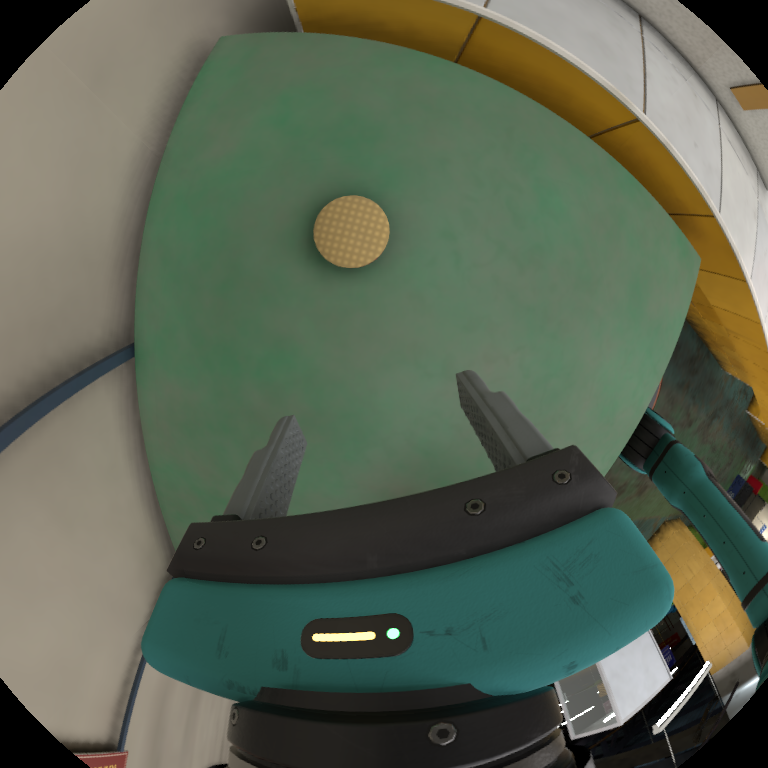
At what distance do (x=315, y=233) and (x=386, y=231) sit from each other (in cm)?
5.9

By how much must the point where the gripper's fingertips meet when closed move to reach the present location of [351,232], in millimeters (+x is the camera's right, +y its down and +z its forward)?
(-23, -138, 63)

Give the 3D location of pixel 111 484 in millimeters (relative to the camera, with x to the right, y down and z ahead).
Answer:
(-388, 143, 267)

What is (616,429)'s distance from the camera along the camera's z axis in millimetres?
351

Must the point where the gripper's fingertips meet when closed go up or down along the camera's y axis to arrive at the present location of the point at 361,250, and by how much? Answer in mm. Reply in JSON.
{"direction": "up", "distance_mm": 124}

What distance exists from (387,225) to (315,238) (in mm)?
61

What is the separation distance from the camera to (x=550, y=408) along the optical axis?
0.325 m

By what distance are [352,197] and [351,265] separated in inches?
2.35

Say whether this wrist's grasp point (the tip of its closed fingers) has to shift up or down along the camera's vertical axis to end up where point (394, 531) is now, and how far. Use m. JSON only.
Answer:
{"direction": "down", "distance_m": 0.016}

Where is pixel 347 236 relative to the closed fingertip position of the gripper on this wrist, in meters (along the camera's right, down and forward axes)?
(-0.026, -0.135, 0.064)

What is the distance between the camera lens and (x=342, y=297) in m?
0.262

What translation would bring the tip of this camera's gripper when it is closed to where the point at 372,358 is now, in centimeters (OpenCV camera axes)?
(-0.8, -3.9, 13.6)

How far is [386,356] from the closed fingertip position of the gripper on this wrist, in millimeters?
142

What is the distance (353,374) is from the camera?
0.294 metres

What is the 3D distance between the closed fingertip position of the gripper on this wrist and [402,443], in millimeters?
190

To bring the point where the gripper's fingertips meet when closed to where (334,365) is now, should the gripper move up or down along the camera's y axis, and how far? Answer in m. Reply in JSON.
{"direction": "up", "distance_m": 0.033}

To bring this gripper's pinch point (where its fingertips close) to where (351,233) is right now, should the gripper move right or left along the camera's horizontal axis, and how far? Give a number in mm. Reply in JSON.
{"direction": "left", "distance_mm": 23}

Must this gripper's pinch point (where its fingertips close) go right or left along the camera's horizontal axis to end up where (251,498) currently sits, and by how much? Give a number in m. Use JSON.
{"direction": "left", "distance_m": 0.045}

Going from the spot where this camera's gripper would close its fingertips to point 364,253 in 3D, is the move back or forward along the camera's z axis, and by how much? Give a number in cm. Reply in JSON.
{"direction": "forward", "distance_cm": 7.2}

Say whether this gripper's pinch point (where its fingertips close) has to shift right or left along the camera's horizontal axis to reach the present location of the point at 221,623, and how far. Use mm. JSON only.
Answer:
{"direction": "left", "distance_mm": 29}
